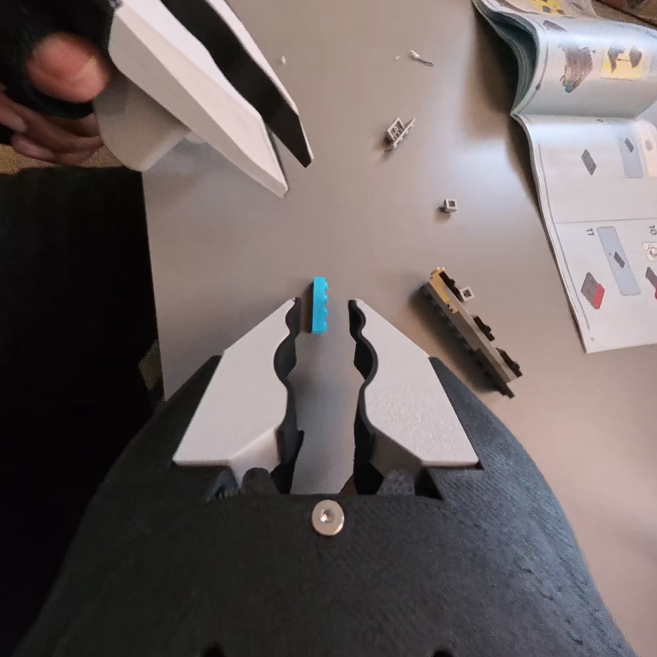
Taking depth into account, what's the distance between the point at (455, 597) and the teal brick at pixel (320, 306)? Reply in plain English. The straight-line distance between the point at (455, 597) and the teal brick at pixel (320, 306) is 127 mm.
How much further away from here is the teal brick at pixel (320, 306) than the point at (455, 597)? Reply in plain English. Along the depth axis, the teal brick at pixel (320, 306) lies beyond the point at (455, 597) by 113 mm.
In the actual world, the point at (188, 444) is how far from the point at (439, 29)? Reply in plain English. Going straight from the point at (188, 444) to the point at (439, 29) covers 348 mm.
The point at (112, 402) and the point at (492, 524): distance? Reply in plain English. The distance of the point at (112, 402) from the point at (492, 524) is about 327 mm.
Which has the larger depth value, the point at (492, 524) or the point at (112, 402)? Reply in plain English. Measured from the camera, the farther of the point at (492, 524) and the point at (112, 402) is the point at (112, 402).
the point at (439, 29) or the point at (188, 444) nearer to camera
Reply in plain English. Comparing the point at (439, 29) and the point at (188, 444), the smaller distance from the camera belongs to the point at (188, 444).
